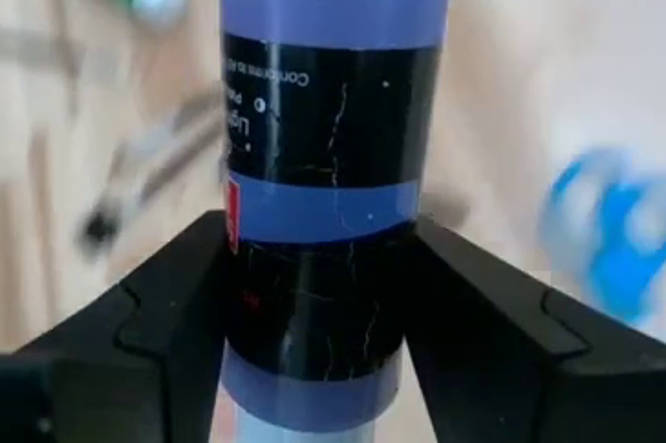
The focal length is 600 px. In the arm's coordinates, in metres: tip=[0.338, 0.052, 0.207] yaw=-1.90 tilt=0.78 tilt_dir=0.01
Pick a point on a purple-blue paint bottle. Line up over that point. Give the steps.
Purple-blue paint bottle: pixel (326, 94)
Where the gripper would land: (315, 234)
Gap right in the picture ~ 0.011 m
Gap up in the picture ~ 0.010 m
Picture right, in the arm's axes = (cos(yaw), sin(yaw)) = (cos(-1.90), sin(-1.90)) = (-0.323, -0.946)
Picture up, in the arm's axes = (-sin(yaw), cos(yaw)) = (0.946, -0.323)
Move = gap right * picture right + gap up * picture up = 0.011 * (-0.323, -0.946) + 0.010 * (0.946, -0.323) = (0.006, -0.014) m
Target = tip + move = (0.338, 0.052) + (0.006, -0.014) = (0.344, 0.038) m
Length of the move = sqrt(0.006**2 + (-0.014)**2) = 0.015 m
Lined up already (within 0.02 m)? 0.015 < 0.02, so yes
